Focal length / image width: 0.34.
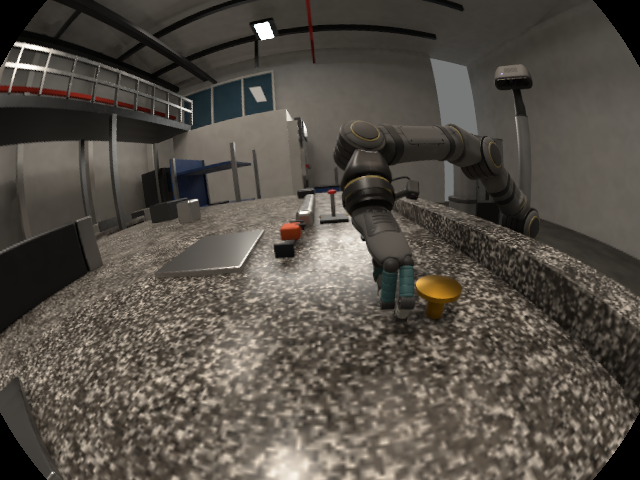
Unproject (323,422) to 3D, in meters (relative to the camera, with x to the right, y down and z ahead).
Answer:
(0.003, 0.136, 0.124)

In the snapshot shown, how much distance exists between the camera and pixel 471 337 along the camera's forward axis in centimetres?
18.0

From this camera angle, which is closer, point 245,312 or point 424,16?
point 245,312

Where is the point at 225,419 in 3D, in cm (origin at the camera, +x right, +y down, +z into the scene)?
(-7.5, 14.3, 12.2)

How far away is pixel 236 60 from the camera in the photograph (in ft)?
16.657

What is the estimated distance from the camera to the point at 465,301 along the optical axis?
243 mm

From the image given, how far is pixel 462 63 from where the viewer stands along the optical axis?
16.259 feet

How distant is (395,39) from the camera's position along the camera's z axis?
4.365 metres

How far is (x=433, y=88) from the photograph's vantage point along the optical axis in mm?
5348

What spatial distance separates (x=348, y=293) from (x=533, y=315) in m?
0.270

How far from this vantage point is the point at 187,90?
5438 mm

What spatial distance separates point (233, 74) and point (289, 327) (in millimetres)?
8030

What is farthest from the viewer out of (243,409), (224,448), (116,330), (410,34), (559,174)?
(410,34)

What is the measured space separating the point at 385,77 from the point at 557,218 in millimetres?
6388

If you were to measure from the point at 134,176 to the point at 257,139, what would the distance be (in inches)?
156.09

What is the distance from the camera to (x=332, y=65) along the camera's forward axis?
529.0 centimetres

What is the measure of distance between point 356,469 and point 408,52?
28.138 ft

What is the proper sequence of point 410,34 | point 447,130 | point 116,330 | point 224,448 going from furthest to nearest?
point 410,34 → point 447,130 → point 116,330 → point 224,448

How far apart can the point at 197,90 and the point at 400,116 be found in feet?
22.121

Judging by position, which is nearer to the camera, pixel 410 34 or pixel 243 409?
pixel 243 409

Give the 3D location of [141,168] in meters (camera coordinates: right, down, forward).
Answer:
(-5.323, -2.132, 4.763)

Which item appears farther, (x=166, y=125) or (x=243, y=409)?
(x=166, y=125)

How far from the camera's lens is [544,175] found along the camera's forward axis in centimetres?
335.7
